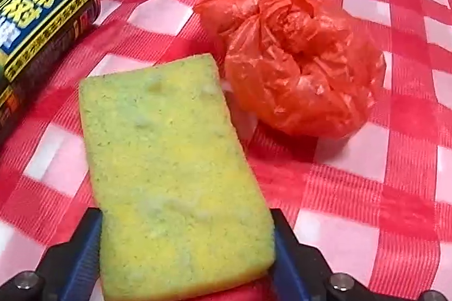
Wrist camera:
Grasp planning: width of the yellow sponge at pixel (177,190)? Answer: about 0.055 meters
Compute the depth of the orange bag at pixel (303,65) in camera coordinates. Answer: about 0.121 meters
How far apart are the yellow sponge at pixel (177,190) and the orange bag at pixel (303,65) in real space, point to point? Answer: about 0.067 meters
